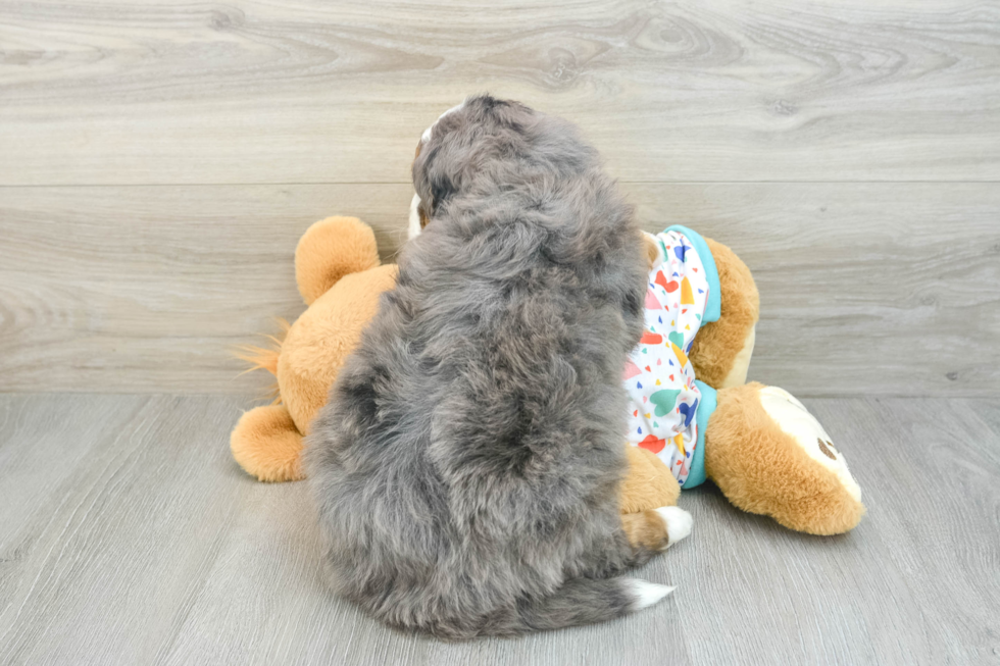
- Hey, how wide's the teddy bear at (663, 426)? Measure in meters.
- Best guess: 0.210 meters.
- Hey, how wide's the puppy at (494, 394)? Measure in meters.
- Best guess: 0.162 meters.
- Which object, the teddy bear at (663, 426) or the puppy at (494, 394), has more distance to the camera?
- The teddy bear is farther.
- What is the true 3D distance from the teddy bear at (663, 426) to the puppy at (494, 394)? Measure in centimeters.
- ~17.1 centimeters
